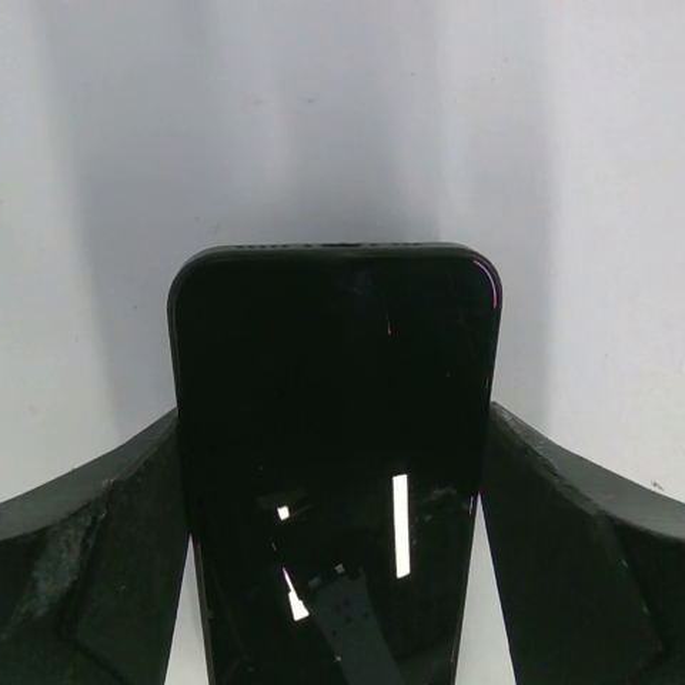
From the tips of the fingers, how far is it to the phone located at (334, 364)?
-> 0.029 meters
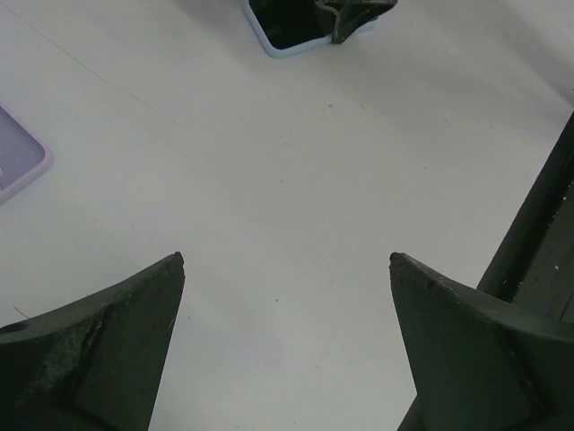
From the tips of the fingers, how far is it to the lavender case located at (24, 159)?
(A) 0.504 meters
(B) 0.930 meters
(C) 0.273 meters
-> (C) 0.273 meters
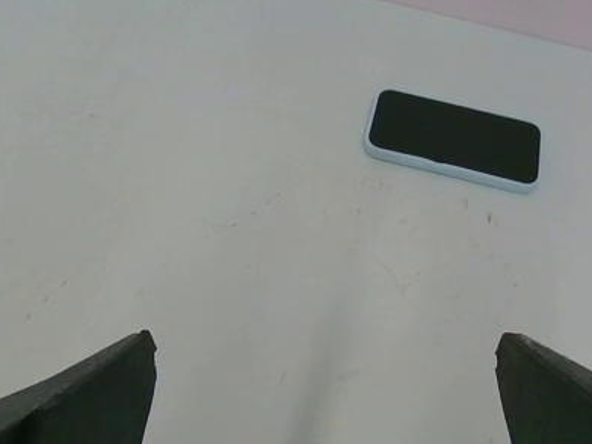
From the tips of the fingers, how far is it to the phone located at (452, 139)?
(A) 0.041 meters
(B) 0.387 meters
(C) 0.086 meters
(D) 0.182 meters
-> (B) 0.387 meters
